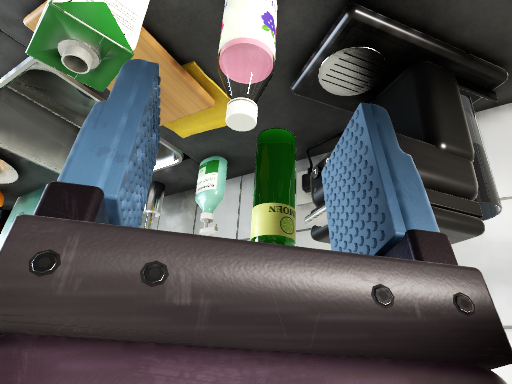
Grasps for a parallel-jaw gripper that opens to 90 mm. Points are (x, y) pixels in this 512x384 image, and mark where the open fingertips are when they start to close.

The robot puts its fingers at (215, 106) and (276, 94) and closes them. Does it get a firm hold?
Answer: Yes

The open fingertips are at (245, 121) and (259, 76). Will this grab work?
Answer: Yes

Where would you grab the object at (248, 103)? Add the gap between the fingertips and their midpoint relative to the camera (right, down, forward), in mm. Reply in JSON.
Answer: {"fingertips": [[218, 96], [268, 101]], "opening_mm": 54, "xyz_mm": [-13, -98, 377]}

